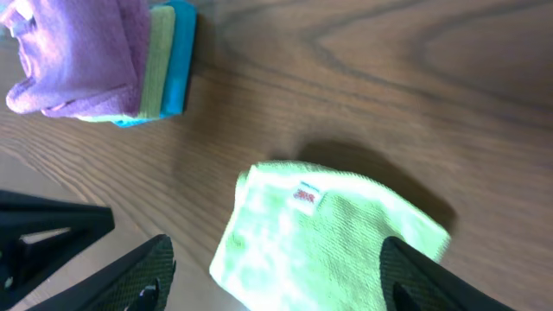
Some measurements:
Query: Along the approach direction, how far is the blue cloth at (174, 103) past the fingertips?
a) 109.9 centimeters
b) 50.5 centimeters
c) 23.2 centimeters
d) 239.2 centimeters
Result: c
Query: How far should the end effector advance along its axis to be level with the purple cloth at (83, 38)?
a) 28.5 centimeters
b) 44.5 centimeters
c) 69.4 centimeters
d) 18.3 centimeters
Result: d
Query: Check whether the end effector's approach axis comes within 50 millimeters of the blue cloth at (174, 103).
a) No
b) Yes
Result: a
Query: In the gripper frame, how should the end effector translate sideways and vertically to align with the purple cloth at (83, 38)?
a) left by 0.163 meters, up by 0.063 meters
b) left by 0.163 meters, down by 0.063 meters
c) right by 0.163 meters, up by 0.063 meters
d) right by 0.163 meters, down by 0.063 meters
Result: a
